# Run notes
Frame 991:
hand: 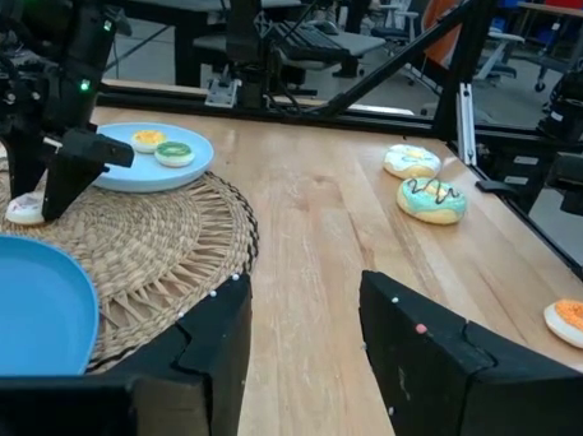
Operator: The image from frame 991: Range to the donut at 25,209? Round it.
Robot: Its depth is about 39 cm.
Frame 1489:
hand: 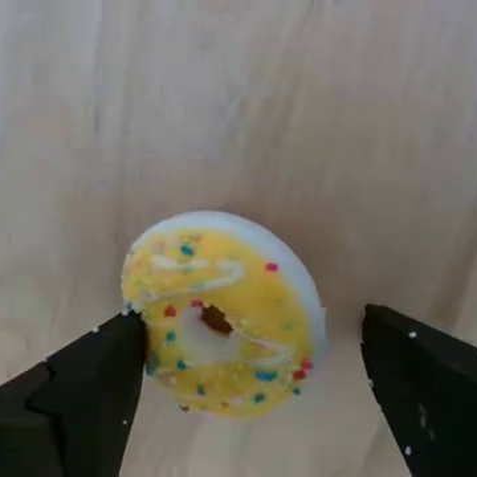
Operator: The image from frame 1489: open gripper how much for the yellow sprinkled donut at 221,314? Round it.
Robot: Around 4 cm across.
